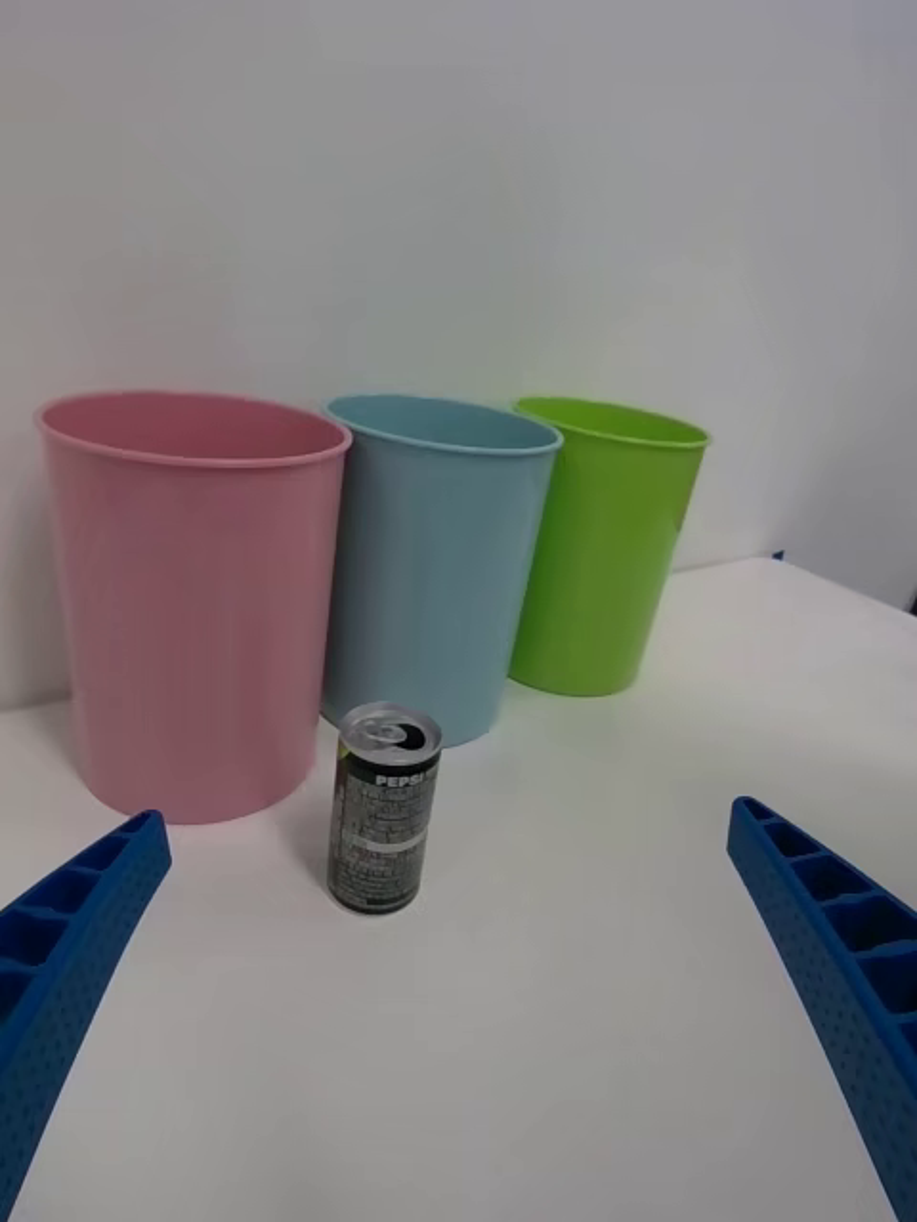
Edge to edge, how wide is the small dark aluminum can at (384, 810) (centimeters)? 5.0 centimeters
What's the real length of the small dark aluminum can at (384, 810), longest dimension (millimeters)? 109 millimeters
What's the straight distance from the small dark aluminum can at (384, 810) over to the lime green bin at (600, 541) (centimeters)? 30.2 centimeters
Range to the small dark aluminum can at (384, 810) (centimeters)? 36.9 centimeters
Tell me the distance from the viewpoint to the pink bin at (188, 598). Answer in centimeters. 38.2 centimeters
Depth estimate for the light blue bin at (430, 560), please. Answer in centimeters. 47.7 centimeters
